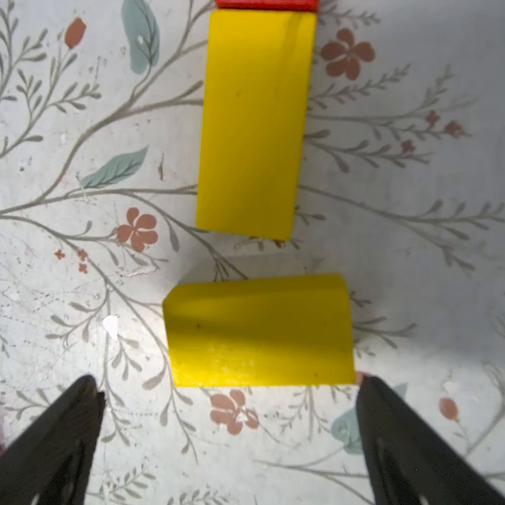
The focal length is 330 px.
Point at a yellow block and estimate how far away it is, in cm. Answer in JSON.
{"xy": [260, 44], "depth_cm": 9.2}
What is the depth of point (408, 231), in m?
0.107
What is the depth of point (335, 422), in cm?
12.2
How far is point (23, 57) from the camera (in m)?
0.120
